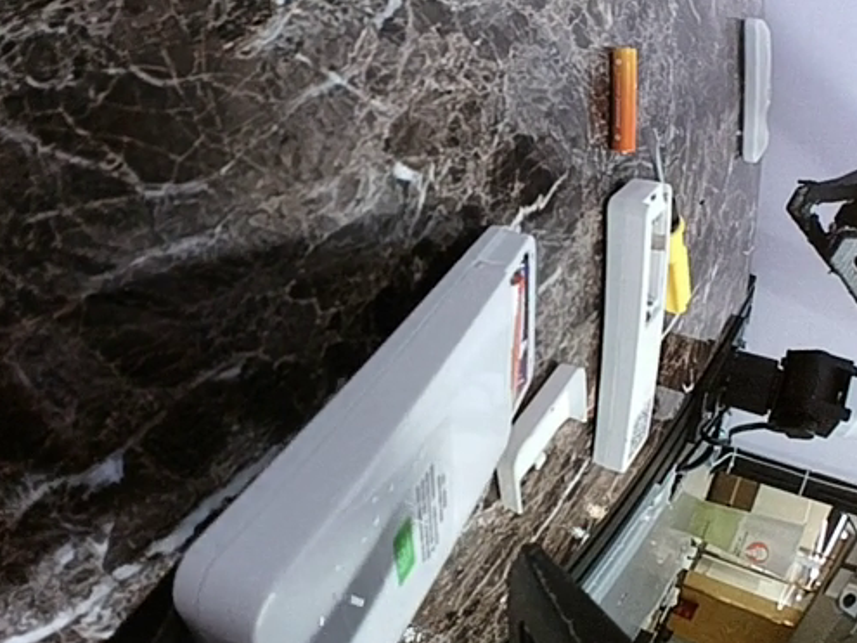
Please find the distance between the orange battery and the gripper's fingertips.
Answer:
Distance from the claw tips to the orange battery is estimated at 209 millimetres.
